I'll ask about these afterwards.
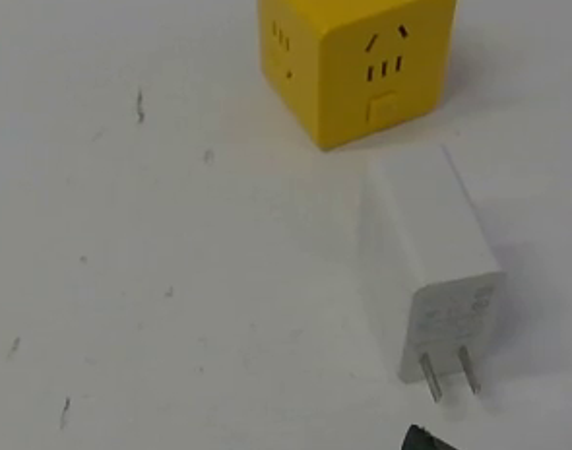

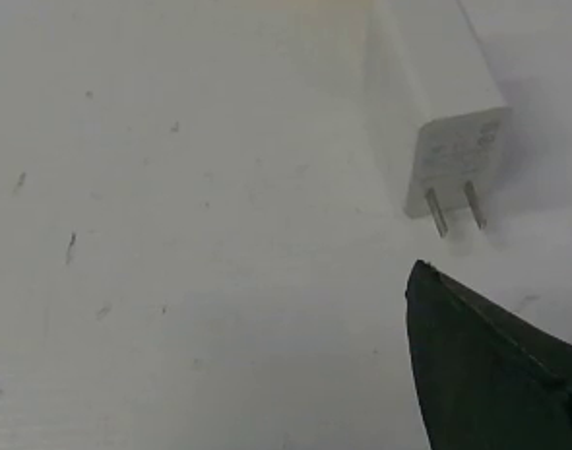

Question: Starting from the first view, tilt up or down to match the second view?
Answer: down

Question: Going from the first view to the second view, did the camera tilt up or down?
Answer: down

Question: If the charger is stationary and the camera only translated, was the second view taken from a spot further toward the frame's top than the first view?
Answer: no

